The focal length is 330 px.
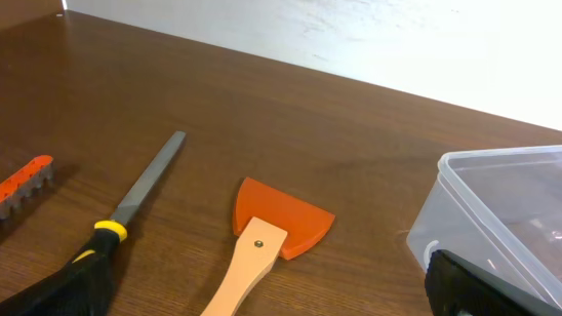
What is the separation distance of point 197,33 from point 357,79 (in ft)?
1.001

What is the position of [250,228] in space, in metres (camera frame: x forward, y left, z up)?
(0.286, 0.026, -0.060)

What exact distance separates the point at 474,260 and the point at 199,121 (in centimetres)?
32.6

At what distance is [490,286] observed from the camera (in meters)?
0.072

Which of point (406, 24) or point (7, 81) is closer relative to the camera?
point (7, 81)

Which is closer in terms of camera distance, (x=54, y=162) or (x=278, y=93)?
(x=54, y=162)

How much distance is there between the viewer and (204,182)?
34.1 cm

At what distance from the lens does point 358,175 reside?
393 millimetres

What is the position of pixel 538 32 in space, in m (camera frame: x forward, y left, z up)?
(0.499, -0.384, 0.187)

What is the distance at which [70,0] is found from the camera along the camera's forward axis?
0.619 m

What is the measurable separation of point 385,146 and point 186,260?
0.300 m

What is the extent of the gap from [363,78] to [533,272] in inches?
17.57

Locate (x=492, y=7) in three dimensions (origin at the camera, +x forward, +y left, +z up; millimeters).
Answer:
(491, -312, 221)

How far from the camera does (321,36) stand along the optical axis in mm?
564

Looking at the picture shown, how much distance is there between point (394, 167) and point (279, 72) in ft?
0.884

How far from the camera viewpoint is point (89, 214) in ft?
0.936

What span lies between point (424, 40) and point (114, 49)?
0.509 metres

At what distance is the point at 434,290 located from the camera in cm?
9.4

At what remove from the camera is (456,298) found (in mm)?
83

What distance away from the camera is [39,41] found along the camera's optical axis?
52.0 centimetres

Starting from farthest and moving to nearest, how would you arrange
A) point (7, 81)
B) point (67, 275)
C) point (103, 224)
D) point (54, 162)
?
point (7, 81)
point (54, 162)
point (103, 224)
point (67, 275)

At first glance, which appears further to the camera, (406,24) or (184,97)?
(406,24)

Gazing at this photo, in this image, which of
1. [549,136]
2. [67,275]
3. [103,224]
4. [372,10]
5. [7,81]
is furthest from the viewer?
[549,136]
